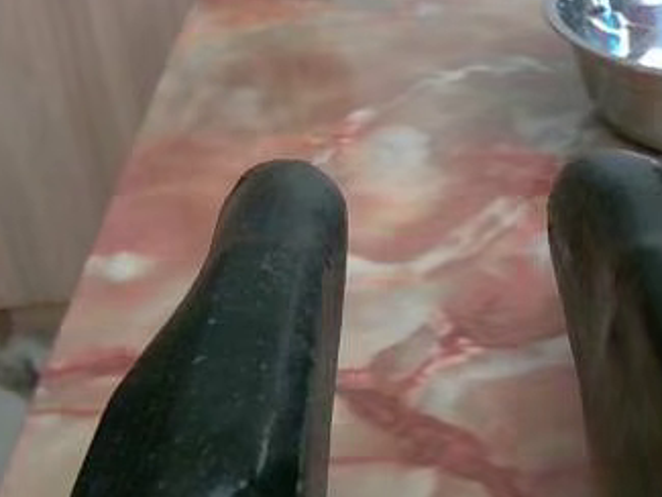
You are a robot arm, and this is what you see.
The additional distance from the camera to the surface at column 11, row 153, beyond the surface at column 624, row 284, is 106.7 centimeters.
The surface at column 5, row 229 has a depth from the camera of 122.3 centimeters.
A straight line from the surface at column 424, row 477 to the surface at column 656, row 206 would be 14.1 centimeters long.
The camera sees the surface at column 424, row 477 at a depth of 21.1 centimeters.
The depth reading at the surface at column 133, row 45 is 105.1 centimeters.
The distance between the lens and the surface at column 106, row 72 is 107.2 centimeters.
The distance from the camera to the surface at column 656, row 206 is 8.4 centimeters.
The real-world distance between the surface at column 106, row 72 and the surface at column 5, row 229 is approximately 30.5 centimeters.
